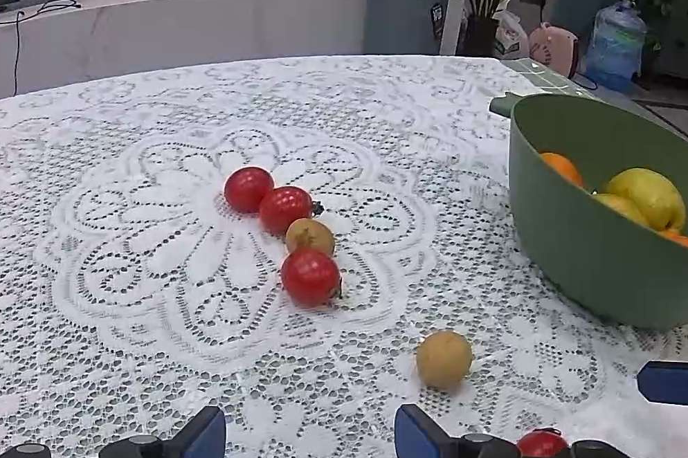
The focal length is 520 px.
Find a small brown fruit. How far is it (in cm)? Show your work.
Pixel: (310, 237)
Edge pixels: (286, 234), (335, 238)
Apparent size = √((335 − 286)² + (238 − 234)²) = 49 px
True size ≈ 2.7 cm
Distance = focal length × true size ÷ apparent size = 520 × 2.7 ÷ 49 = 28.7 cm
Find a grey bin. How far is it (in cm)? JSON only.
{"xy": [407, 9], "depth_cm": 136.9}
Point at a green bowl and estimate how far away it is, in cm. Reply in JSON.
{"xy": [639, 275], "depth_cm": 22.6}
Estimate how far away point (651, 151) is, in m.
0.333
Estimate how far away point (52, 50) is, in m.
1.280
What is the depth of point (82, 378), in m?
0.227
